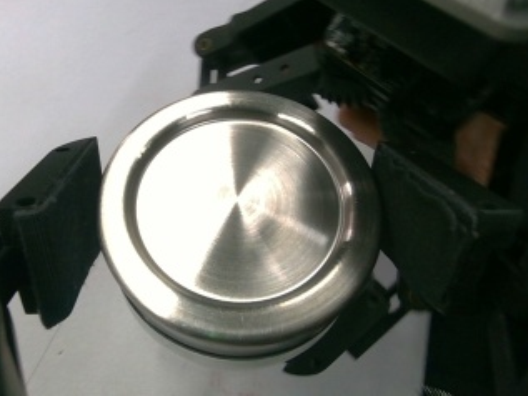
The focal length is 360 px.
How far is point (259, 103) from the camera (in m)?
0.096
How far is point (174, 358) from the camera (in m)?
0.204
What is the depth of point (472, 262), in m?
0.071
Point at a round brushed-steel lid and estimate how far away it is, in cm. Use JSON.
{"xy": [240, 213], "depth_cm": 8.5}
